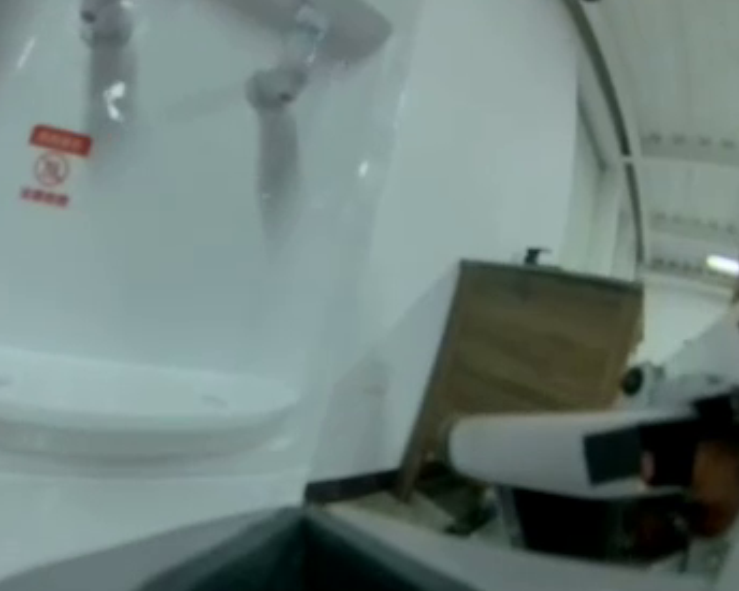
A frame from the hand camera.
- Work out whether the spot at 196,405 or the spot at 441,63 is the more distant one.
- The spot at 441,63.
- The spot at 117,392 — depth?
- Approximately 4.9 inches.
- Tell me if the spot at 250,218 is farther away than the spot at 138,280.
- Yes.
- Compute the depth of the spot at 381,65 in camera coordinates.
- Approximately 9.2 inches.
- Estimate the true distance between the spot at 381,65 and the spot at 138,280.
- Approximately 9.2 inches.
- How far away from the viewer does the spot at 435,82 sit?
- Approximately 33.3 inches.
- Kindly provide the distance between the spot at 196,405 and the spot at 117,392.
- Approximately 1.7 inches.
